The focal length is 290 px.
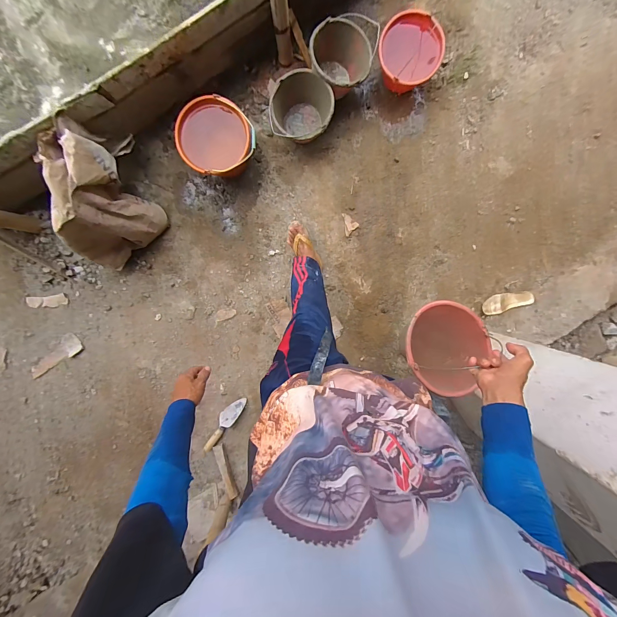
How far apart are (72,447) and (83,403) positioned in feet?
0.756

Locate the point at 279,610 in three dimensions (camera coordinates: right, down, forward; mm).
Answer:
(-18, 182, 176)

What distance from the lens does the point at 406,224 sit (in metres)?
1.319

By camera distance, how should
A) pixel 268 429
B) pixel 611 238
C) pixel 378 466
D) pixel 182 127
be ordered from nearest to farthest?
pixel 378 466, pixel 268 429, pixel 182 127, pixel 611 238

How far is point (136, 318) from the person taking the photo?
1352 mm

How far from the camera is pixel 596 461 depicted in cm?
59.9

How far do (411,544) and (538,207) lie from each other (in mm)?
1574

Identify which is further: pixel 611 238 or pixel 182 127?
pixel 611 238

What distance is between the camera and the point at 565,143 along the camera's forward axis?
4.258 ft

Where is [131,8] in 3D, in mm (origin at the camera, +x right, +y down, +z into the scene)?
(-716, -1212, 1186)

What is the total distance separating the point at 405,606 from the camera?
0.171 metres

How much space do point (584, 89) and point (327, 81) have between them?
1159 mm

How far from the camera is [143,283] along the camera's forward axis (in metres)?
1.339

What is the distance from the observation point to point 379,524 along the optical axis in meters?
0.217

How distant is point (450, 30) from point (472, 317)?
1287mm

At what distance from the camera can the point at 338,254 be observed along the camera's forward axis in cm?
130.1

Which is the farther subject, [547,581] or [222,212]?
[222,212]

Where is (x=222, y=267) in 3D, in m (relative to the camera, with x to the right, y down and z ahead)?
(-0.393, -0.186, 1.334)

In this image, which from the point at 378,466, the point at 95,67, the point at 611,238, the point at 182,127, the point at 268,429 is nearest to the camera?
the point at 378,466

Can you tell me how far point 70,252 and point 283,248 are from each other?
93.1 centimetres

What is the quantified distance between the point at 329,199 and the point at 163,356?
1.049 meters

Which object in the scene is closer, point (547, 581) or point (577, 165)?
point (547, 581)
